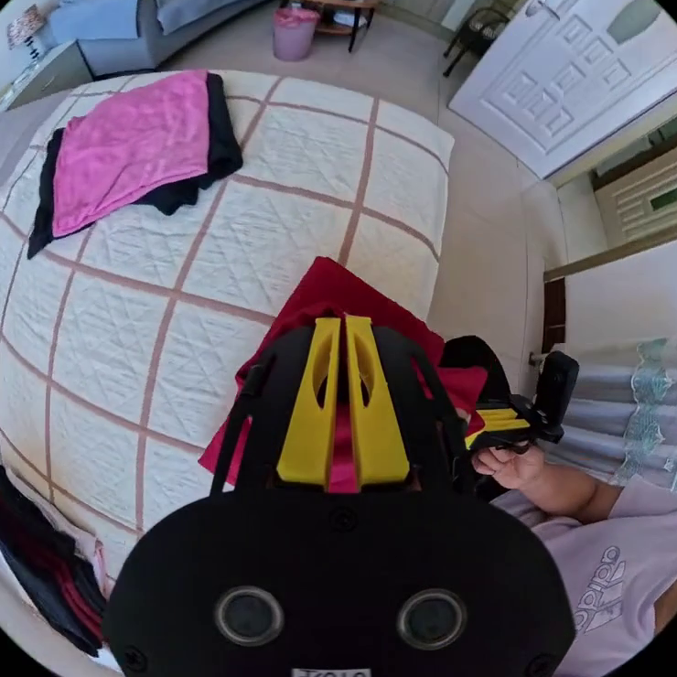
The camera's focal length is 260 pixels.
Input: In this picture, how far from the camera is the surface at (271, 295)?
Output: I'd estimate 32.3 cm.
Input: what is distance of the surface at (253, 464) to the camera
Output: It's about 6.5 cm away.
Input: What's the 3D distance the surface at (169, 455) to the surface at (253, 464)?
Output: That's roughly 32.6 cm.
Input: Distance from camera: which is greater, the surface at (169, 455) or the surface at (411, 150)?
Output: That would be the surface at (411, 150).
